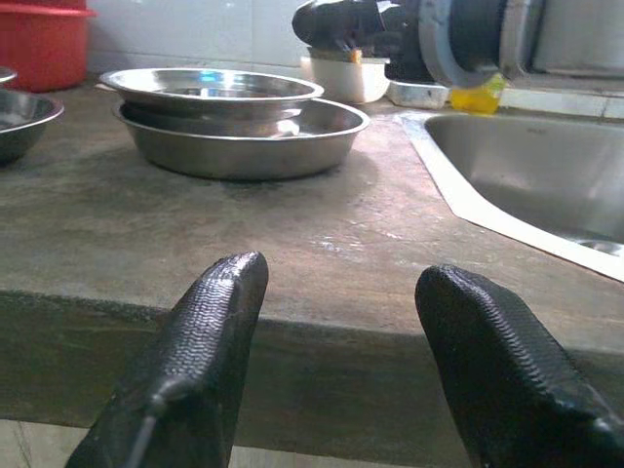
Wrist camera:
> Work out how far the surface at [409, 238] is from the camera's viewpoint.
It's roughly 20.2 centimeters from the lens.
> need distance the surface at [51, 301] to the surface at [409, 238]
I'd say 15.7 centimeters.
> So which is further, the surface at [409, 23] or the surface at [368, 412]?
Looks like the surface at [409, 23].
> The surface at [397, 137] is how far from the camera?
39.8 centimeters, roughly.
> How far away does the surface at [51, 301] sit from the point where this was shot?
14.1 centimeters, roughly.
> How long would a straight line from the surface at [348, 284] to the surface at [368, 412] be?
It comes to 5.0 centimeters.
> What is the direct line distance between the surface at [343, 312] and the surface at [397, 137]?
My estimate is 29.2 centimeters.
